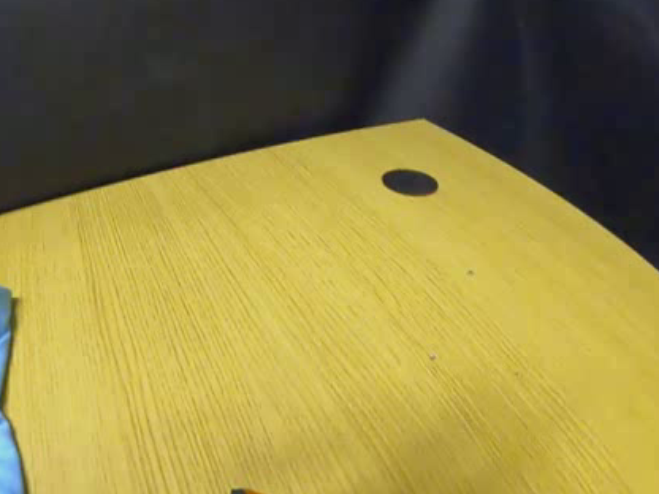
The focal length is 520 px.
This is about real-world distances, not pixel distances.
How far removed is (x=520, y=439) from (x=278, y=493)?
0.457ft

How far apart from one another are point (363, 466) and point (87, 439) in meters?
0.145

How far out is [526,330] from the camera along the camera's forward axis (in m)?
0.325

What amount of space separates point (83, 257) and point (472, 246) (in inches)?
12.35

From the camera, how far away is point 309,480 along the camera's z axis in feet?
0.730

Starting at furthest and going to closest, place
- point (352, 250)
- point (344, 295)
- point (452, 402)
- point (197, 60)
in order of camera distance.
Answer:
point (197, 60)
point (352, 250)
point (344, 295)
point (452, 402)

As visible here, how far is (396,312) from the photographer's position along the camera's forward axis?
0.331 m

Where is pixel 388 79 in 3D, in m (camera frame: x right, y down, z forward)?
(0.094, -0.236, 0.625)

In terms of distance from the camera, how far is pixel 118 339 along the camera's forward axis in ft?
0.952

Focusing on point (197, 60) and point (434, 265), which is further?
point (197, 60)

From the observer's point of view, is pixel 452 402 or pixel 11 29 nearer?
pixel 452 402

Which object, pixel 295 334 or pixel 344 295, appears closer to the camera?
pixel 295 334

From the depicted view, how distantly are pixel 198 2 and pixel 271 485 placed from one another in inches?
17.72

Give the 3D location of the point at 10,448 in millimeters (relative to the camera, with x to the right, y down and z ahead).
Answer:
(-156, 121, 203)

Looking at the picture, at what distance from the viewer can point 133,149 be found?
1.554 feet

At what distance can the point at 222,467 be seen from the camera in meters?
0.223

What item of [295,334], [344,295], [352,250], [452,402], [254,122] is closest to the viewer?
[452,402]

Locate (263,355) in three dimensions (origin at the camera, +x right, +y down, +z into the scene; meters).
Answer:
(-0.037, 0.072, 0.290)

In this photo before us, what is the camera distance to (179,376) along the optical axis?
270 millimetres

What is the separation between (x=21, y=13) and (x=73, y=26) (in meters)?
0.049

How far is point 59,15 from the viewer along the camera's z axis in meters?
0.355

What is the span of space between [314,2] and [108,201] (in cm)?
33.2

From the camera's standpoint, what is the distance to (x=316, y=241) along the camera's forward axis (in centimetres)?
39.5
